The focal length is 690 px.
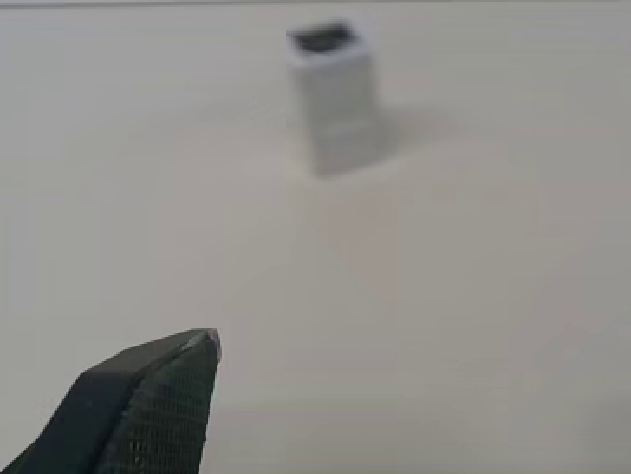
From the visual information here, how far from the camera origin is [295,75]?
0.17m

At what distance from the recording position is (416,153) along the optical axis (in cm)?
18.8

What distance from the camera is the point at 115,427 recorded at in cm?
6.9

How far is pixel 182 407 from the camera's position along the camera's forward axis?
8.7 cm

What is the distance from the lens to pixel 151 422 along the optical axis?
0.08m

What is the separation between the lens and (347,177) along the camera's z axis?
0.18m

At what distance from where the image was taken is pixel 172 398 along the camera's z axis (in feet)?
0.28
